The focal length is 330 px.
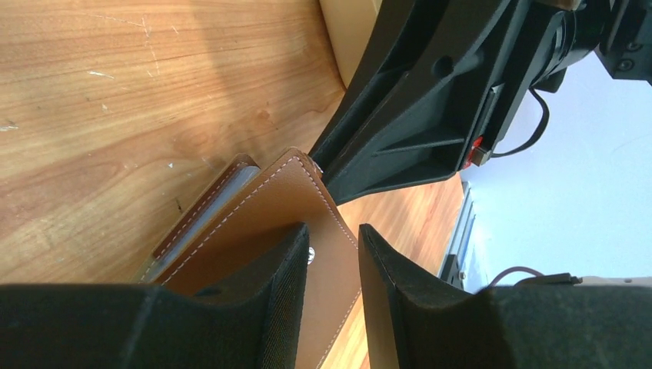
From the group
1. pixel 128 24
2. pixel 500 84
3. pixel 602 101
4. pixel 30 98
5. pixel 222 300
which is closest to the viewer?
pixel 222 300

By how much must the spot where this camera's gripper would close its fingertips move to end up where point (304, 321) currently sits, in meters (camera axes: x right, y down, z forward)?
(-0.012, 0.045, 0.008)

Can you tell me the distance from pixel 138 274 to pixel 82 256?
19 millimetres

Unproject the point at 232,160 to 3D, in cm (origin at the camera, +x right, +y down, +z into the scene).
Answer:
(-4.9, -1.4, 16.3)

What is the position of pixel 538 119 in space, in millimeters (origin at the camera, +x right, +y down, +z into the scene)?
(334, -110, 532)

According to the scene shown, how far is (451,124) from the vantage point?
0.542 feet

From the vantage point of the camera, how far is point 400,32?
0.144m

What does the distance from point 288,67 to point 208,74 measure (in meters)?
0.063

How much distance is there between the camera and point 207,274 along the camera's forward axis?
0.114m

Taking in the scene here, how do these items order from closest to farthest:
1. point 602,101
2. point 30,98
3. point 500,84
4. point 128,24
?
1. point 30,98
2. point 128,24
3. point 500,84
4. point 602,101

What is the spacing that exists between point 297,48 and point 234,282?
0.577 ft

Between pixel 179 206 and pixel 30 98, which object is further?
pixel 179 206

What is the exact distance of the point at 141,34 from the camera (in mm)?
130

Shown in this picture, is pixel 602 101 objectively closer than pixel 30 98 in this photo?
No

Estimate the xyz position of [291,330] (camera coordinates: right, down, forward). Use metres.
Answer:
(-0.014, 0.048, 0.112)

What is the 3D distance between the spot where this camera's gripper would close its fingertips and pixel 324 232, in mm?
5

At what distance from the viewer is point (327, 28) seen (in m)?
0.240

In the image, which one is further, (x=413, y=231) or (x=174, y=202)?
(x=413, y=231)

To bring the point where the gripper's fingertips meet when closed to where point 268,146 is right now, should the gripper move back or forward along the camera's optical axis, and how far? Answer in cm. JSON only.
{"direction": "forward", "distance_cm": 3.6}

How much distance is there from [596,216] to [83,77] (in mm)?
711

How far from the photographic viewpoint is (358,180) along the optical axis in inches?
6.18

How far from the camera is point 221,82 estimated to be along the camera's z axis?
0.162 m

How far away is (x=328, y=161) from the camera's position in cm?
15.9

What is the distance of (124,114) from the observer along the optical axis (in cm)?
12.3

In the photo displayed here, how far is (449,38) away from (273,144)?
10.5 centimetres

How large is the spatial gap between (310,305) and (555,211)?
1.976 ft

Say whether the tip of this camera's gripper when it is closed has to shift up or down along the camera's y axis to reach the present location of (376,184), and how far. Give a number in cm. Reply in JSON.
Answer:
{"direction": "up", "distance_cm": 2.0}
